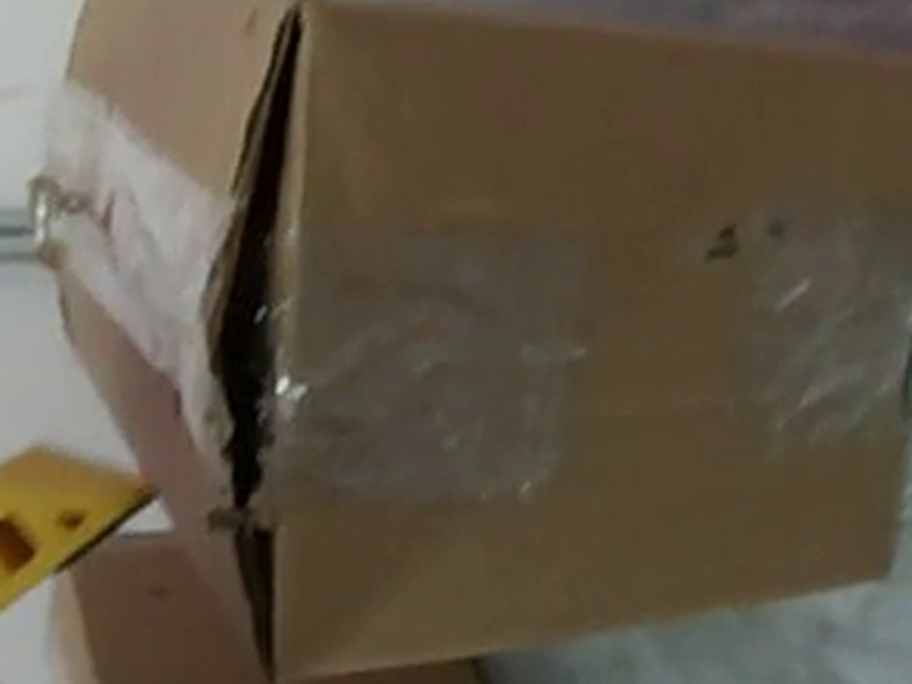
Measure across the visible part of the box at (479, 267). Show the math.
Actual size ~ 12.9 cm
Endpoints: (439, 658), (506, 12)
Size in the image = sqrt((506 - 439)**2 + (658 - 12)**2) = 649 px
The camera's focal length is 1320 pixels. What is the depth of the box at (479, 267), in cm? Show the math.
Distance from the camera = focal length * actual size / size in the image = 1320 * 12.9 / 649 = 26.2 cm
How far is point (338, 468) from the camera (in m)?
0.24
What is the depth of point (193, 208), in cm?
24.4
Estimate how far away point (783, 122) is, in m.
0.28
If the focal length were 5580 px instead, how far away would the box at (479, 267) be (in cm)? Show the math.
Distance from the camera = focal length * actual size / size in the image = 5580 * 12.9 / 649 = 110.9 cm
